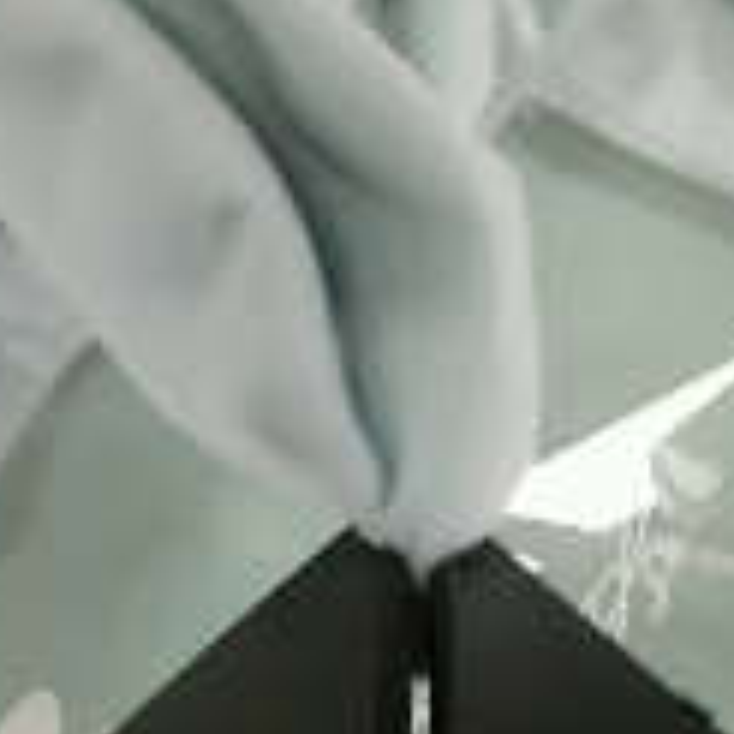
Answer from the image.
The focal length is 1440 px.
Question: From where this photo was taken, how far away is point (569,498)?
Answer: Approximately 32.6 centimetres

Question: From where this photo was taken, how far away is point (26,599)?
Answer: Approximately 26.5 centimetres

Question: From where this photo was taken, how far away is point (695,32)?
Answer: Approximately 29.9 centimetres

